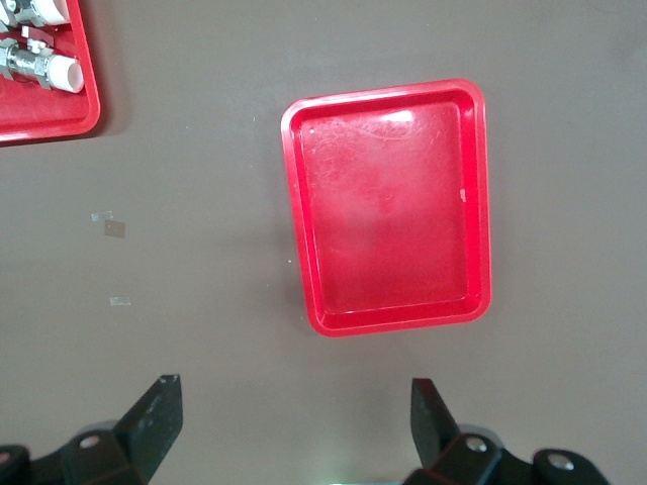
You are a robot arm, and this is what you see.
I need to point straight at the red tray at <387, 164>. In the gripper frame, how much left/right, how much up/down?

right 0.100 m and up 0.125 m

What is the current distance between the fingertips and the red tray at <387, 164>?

0.424 m

